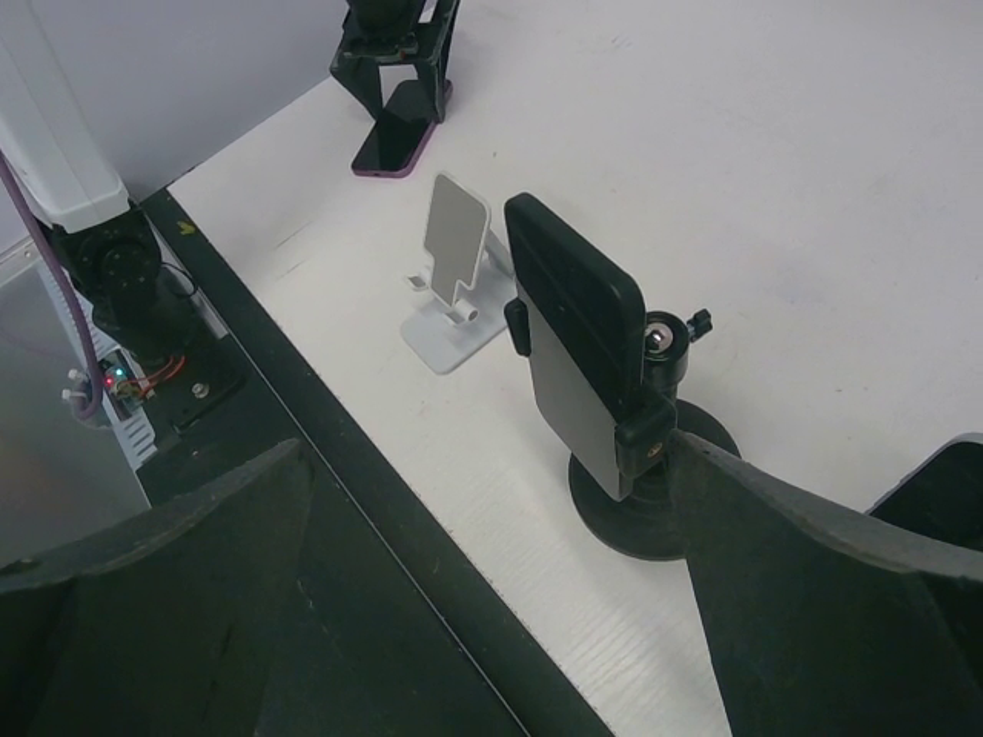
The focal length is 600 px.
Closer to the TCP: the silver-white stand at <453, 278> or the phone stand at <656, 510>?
the phone stand

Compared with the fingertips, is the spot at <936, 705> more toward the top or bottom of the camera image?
bottom

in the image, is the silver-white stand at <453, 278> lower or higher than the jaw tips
higher

